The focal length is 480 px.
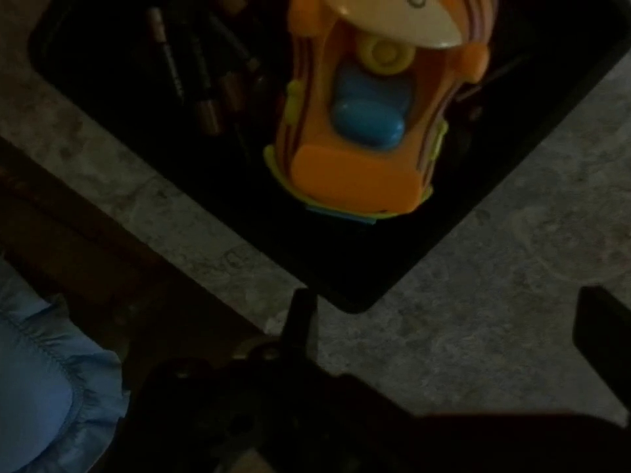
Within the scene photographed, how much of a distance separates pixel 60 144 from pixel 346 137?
156 mm

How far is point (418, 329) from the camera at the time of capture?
28.3cm

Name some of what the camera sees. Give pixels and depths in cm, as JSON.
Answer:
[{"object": "car", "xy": [357, 175], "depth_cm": 17.6}, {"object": "low black box", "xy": [357, 283], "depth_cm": 24.3}]

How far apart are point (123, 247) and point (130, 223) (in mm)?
374

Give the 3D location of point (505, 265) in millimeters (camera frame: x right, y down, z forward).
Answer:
(109, 17, 269)

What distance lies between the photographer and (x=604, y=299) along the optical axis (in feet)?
0.447

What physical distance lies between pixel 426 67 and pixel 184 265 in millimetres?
168

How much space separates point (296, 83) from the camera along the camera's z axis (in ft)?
0.596

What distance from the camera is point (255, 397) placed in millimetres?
113

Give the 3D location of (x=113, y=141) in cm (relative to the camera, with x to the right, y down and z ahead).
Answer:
(-10.0, -4.7, 25.1)

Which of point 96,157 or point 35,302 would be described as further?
point 35,302

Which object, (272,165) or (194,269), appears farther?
(194,269)

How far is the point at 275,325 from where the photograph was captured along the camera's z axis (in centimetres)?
28.4

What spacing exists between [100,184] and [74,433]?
0.309 m

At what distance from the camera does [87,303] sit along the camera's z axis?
46.5 centimetres

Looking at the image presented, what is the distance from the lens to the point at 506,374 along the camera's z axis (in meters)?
0.294

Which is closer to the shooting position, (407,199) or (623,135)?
(407,199)

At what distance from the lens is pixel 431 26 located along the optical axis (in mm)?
162
